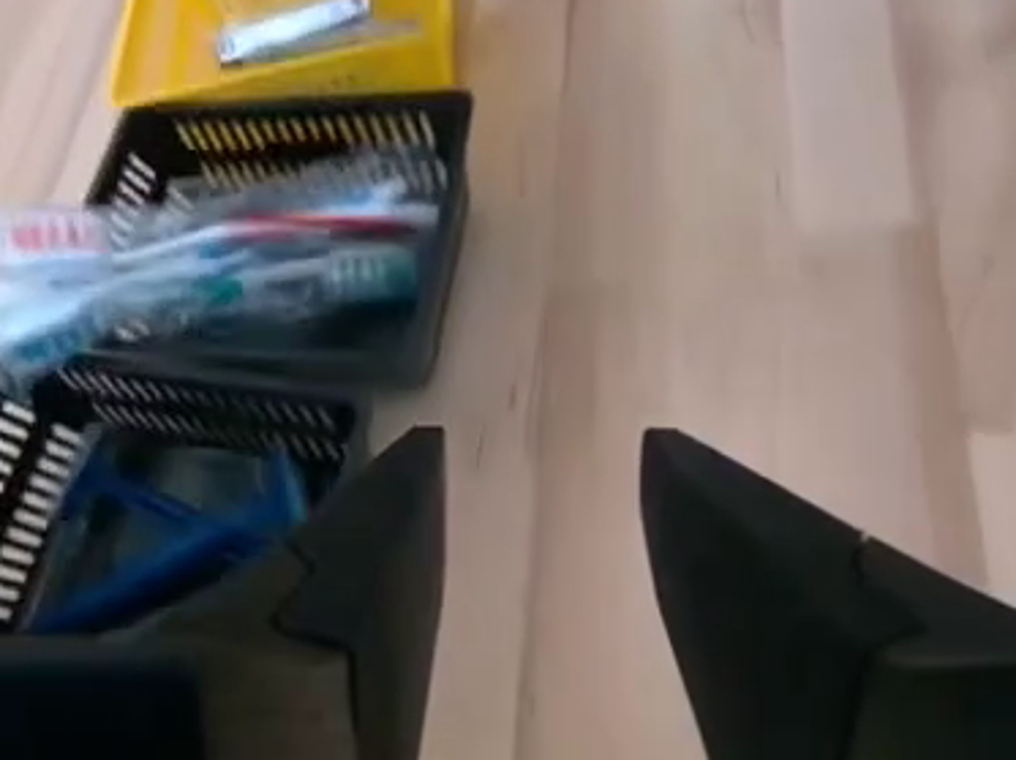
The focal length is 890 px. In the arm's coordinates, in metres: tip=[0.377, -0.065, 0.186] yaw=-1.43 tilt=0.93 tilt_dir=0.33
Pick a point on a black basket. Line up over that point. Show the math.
Black basket: at (238, 145)
Going straight down, the gripper lands at: (653, 707)
Gap right in the image ~ -0.147 m
Gap up in the image ~ 0.221 m
Image right, in the arm's axes = (cos(yaw), sin(yaw)) = (cos(-1.43), sin(-1.43)) = (0.140, -0.990)
Image up, in the arm's axes = (-sin(yaw), cos(yaw)) = (0.990, 0.140)
Move = gap right * image right + gap up * image up = -0.147 * (0.140, -0.990) + 0.221 * (0.990, 0.140) = (0.198, 0.176) m
New position = tip + move = (0.377, -0.065) + (0.198, 0.176) = (0.575, 0.111) m
Length of the move = sqrt(0.198**2 + 0.176**2) = 0.265 m
Lined up before moving (within 0.02 m)? 0.265 >= 0.02, so no
